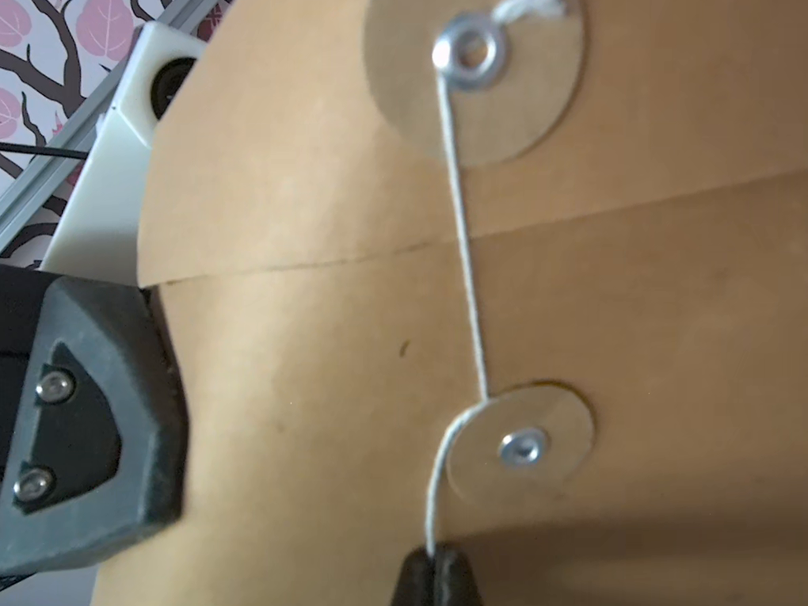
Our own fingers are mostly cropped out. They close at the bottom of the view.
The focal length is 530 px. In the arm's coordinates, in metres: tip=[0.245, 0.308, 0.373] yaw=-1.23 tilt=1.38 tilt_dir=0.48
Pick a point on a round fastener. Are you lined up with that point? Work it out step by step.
Round fastener: at (55, 389)
Spot straight below the gripper: (433, 581)
Error right in the picture ≈ -0.054 m
Error up in the picture ≈ 0.029 m
Picture right, in the arm's axes = (cos(yaw), sin(yaw)) = (cos(-1.23), sin(-1.23)) = (0.334, -0.942)
Picture up, in the arm's axes = (-sin(yaw), cos(yaw)) = (0.942, 0.334)
Move = error right × picture right + error up × picture up = -0.054 × (0.334, -0.942) + 0.029 × (0.942, 0.334) = (0.009, 0.061) m
Goal = tip + move = (0.245, 0.308) + (0.009, 0.061) = (0.254, 0.369) m
Distance to move = √(0.009² + 0.061²) = 0.062 m
Lined up (within 0.02 m)? 0.062 ≥ 0.02, so no
